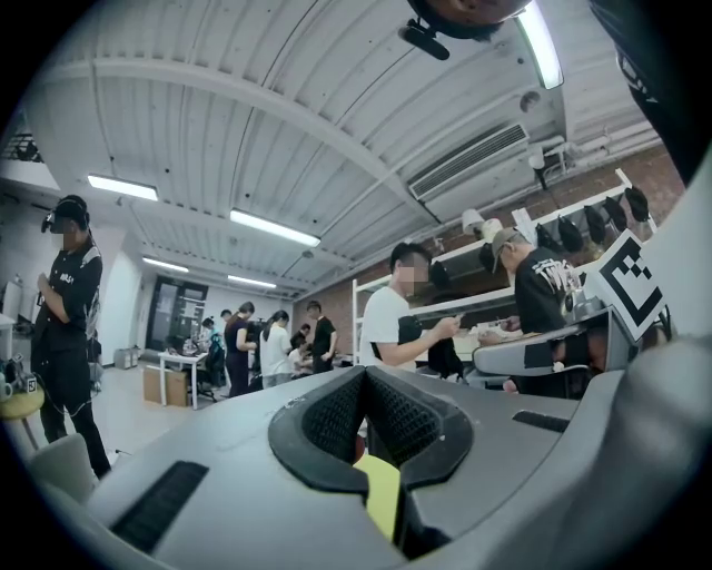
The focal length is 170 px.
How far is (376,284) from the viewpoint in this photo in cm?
199.3

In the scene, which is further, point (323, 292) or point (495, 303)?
point (323, 292)

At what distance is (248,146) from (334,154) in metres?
0.88

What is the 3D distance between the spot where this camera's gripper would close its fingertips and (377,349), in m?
0.71

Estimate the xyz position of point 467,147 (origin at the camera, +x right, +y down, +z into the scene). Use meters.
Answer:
(0.989, -1.265, 1.150)

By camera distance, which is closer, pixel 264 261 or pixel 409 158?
pixel 409 158

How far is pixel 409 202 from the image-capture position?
183.0 cm

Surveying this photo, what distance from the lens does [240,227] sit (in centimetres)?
227.7

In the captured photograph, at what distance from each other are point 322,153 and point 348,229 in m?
1.33

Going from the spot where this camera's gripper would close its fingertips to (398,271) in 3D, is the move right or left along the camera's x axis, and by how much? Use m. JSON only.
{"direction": "right", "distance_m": 0.200}

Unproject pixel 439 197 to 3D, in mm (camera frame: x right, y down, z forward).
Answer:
(850, -929, 1606)

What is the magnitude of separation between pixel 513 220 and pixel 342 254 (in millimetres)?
2884

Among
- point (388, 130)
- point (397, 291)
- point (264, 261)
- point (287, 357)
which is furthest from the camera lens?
point (264, 261)

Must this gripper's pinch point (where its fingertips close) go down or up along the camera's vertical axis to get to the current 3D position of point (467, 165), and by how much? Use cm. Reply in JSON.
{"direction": "up", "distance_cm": 116.9}

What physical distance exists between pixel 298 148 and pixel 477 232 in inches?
73.55

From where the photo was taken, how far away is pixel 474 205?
166.5 centimetres

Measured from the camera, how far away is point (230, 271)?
361.5 cm

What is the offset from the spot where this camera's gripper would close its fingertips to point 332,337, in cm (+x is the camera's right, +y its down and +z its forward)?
(-43.5, 74.8, 229.8)

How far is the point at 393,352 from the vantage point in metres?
0.73

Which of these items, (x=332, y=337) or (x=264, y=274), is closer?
(x=332, y=337)

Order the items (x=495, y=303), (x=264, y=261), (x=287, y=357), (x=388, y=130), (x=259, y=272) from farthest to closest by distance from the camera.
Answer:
(x=259, y=272) → (x=264, y=261) → (x=287, y=357) → (x=495, y=303) → (x=388, y=130)

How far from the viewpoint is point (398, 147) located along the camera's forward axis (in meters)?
1.38

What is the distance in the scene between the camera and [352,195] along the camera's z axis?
1984 mm

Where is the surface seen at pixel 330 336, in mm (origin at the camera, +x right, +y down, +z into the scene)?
(-445, 788, 2419)

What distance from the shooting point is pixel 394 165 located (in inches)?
62.37

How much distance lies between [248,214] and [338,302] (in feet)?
8.38

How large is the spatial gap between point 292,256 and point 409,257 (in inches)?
123.39
